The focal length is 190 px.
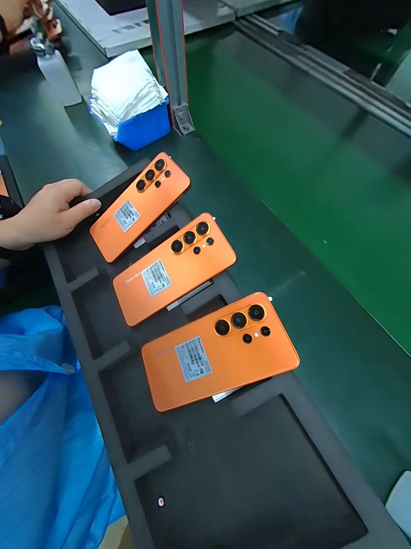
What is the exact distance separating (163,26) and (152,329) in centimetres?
52.4

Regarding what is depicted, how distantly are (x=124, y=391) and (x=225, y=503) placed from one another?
15.5 cm

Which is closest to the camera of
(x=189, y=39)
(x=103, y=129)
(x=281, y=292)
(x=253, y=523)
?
(x=253, y=523)

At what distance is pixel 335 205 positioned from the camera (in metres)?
0.606

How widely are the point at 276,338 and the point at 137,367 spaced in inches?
6.98

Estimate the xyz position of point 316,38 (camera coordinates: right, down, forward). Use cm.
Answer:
(44.3, -94.8, 74.0)

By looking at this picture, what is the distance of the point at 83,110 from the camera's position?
0.467m

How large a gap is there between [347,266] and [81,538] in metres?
0.814

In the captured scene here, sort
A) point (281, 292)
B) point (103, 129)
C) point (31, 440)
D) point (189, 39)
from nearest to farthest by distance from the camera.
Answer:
point (31, 440) → point (281, 292) → point (103, 129) → point (189, 39)

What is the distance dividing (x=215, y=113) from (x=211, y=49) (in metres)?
0.348

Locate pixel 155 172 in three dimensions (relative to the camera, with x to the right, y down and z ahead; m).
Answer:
(-0.071, -0.147, 0.267)

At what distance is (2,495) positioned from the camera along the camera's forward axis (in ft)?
0.462

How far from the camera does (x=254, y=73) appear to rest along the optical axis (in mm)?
838

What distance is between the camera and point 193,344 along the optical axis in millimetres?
221

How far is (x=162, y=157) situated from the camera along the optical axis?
0.869 feet

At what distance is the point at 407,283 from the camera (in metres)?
0.592

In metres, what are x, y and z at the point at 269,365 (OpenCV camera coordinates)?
(0.062, 0.087, 0.189)

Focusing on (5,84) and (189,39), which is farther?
(189,39)

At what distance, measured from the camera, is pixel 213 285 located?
23.2 centimetres

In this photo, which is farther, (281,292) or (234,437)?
(281,292)

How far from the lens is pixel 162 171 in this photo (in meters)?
0.264

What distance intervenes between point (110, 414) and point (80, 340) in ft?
0.314
